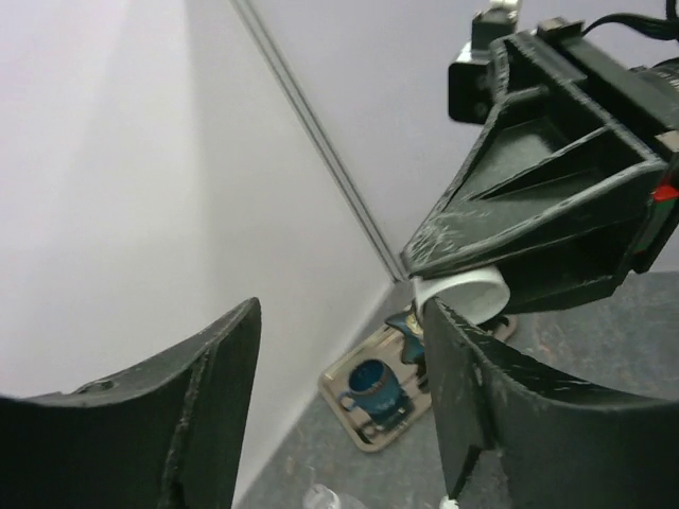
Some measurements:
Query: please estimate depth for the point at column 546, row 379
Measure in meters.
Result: 0.080 m
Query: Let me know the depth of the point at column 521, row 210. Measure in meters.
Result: 0.144 m
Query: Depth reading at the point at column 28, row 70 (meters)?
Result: 0.572 m
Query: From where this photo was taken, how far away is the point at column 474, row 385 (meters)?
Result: 0.091 m
